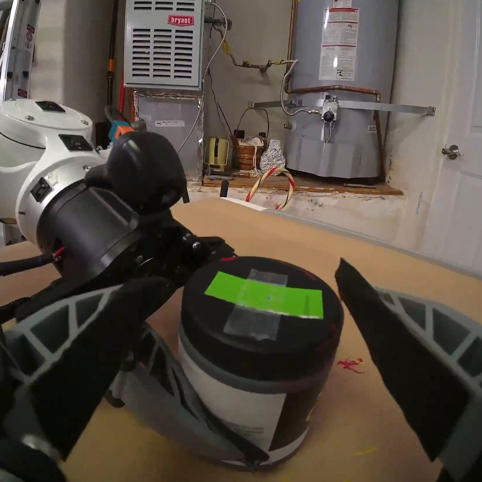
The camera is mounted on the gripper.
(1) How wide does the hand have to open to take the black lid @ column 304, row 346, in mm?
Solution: Something like 60 millimeters.
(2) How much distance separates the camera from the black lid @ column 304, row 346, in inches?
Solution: The camera is 3.6 inches from the black lid @ column 304, row 346.
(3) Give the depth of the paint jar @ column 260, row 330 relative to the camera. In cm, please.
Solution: 9.6 centimeters.
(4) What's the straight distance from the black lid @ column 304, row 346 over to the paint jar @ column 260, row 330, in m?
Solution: ~0.016 meters
